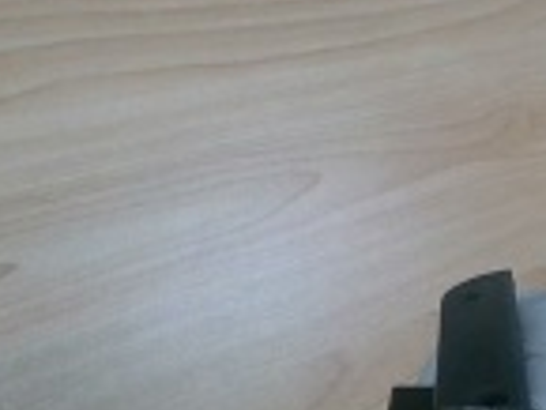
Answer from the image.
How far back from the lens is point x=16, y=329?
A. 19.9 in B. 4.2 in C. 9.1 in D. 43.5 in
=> C
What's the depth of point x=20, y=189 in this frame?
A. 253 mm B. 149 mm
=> A
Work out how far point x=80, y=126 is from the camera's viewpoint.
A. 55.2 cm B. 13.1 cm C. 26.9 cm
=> C
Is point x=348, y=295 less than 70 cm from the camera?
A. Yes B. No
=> A
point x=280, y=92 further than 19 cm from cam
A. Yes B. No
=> A
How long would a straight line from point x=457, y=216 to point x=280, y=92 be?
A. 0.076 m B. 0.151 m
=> A
